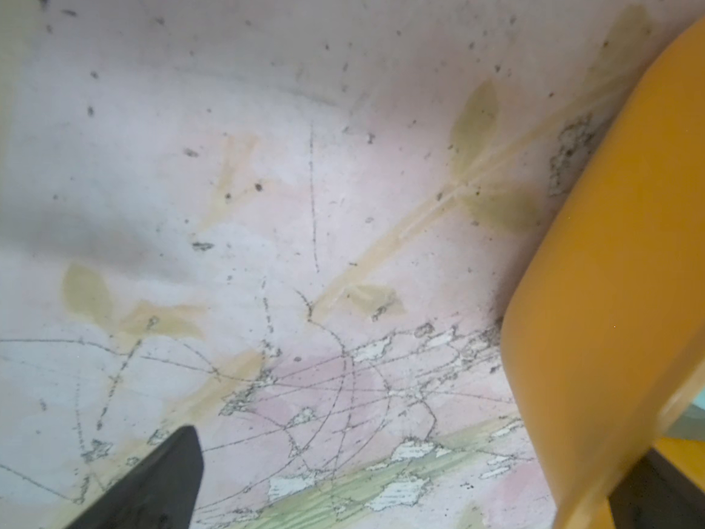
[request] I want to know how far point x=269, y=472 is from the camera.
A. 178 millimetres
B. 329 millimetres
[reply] A
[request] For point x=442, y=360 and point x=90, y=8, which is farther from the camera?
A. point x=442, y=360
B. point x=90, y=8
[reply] A
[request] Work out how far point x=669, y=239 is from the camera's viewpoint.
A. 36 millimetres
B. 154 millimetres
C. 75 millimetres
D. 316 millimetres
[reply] C
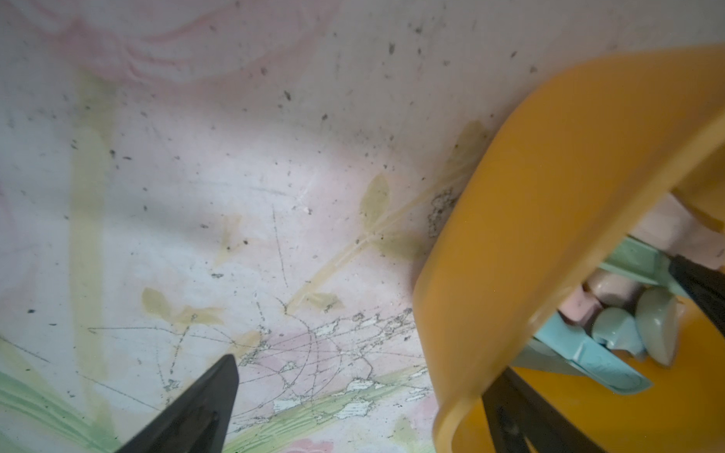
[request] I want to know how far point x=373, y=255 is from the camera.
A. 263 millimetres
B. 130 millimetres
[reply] B
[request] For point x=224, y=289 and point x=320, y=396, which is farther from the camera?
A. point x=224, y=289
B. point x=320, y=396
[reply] B
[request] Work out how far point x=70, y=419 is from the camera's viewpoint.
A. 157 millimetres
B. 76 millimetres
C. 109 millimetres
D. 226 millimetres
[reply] A
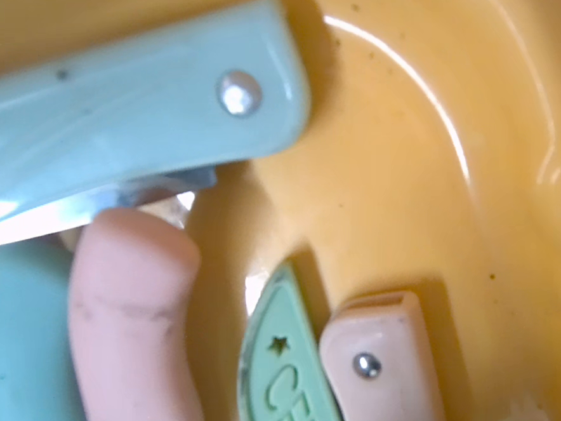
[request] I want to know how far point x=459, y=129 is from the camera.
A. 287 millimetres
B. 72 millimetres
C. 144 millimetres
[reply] B
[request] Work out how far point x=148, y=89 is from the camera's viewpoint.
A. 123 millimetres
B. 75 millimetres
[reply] B
